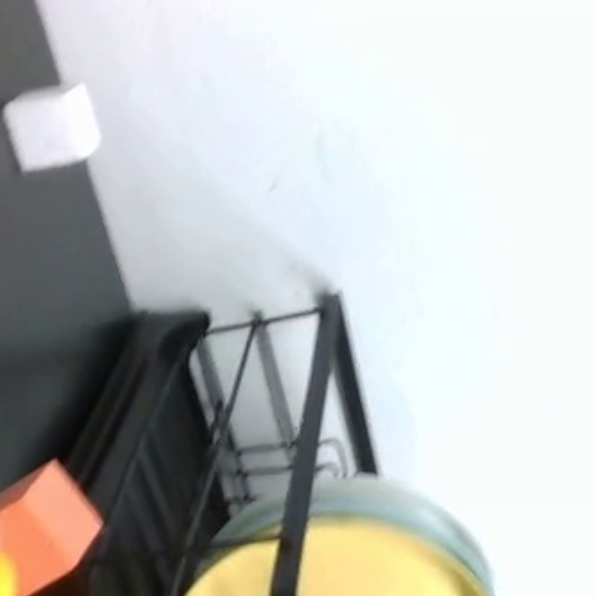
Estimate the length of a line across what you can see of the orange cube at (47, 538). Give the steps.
Physical size: about 4.2 cm
Endpoints: (14, 486), (68, 572)
Size in pixels = sqrt((68 - 14)^2 + (572 - 486)^2) = 102 px
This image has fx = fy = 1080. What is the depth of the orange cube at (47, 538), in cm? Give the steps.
Depth = focal length * physical size / size in pixels = 1080 * 4.2 / 102 = 44.5 cm
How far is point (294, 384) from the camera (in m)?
0.734
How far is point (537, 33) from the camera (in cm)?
63.0
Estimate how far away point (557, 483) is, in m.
0.756
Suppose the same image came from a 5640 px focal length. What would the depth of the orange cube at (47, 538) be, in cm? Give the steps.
Depth = focal length * physical size / size in pixels = 5640 * 4.2 / 102 = 232.2 cm
